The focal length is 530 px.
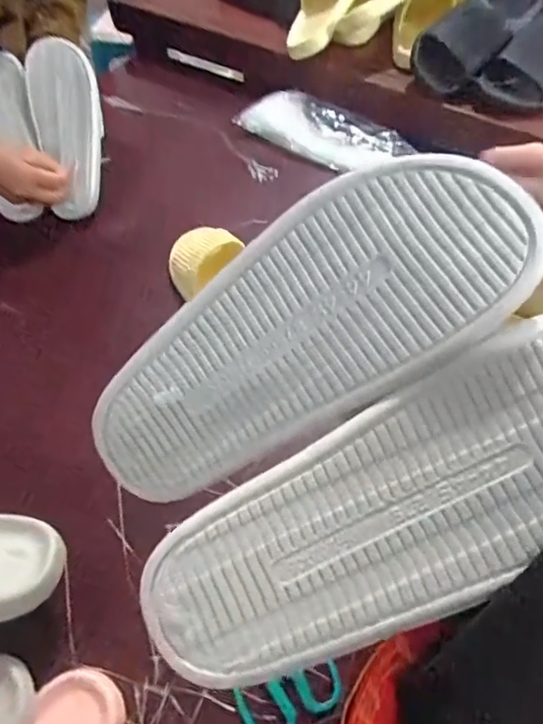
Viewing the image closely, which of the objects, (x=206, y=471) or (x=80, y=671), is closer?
(x=206, y=471)

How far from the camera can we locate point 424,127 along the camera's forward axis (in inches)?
36.18

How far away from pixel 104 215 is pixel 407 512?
70.9cm

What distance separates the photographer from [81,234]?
799 millimetres

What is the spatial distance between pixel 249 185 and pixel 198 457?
24.91 inches

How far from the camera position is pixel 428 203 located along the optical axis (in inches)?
10.84

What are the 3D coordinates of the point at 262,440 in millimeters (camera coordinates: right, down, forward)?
(-5, 45, 306)

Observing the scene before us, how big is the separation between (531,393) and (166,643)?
230 millimetres

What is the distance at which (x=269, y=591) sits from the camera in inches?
10.76

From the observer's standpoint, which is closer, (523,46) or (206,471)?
(206,471)

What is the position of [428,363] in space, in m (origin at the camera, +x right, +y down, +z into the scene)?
(0.081, 0.001, 0.273)

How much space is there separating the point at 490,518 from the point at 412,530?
39 millimetres

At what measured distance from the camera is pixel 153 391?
32.0 cm

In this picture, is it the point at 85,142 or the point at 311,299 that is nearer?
the point at 311,299

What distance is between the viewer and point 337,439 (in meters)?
0.284

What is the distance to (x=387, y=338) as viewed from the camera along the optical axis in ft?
0.913

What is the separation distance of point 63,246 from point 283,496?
64.3 cm

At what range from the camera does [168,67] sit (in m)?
1.121

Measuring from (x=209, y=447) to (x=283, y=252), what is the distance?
123mm

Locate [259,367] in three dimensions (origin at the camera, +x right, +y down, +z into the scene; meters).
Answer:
(-0.007, 0.003, 0.303)

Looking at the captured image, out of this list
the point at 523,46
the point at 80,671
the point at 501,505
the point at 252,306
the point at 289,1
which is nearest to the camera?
the point at 501,505

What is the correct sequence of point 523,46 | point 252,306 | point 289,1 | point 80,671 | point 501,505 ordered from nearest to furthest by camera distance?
1. point 501,505
2. point 252,306
3. point 80,671
4. point 523,46
5. point 289,1

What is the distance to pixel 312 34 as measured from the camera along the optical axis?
90.2 centimetres
